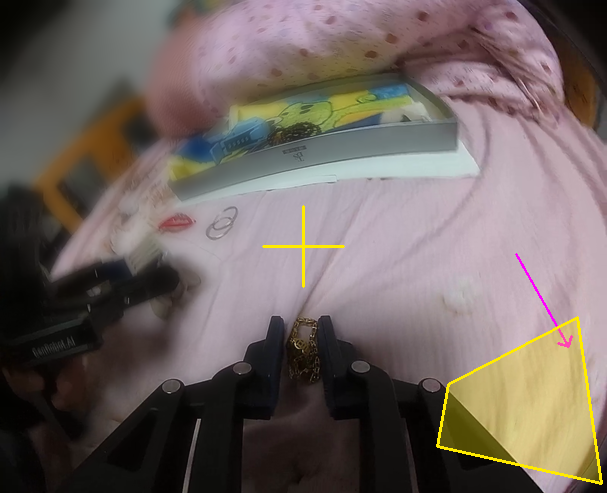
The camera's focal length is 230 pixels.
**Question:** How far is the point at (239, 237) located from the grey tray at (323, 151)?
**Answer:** 11.2 cm

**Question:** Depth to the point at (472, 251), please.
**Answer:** 11.0 cm

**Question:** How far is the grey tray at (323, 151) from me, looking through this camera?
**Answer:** 20.3 cm

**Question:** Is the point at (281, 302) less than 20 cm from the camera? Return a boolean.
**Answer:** true

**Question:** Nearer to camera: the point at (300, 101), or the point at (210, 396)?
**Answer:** the point at (210, 396)

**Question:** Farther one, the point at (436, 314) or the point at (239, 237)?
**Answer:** the point at (239, 237)

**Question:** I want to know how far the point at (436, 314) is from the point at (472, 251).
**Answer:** 4.8 cm

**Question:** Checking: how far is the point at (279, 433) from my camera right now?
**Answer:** 8.9 cm

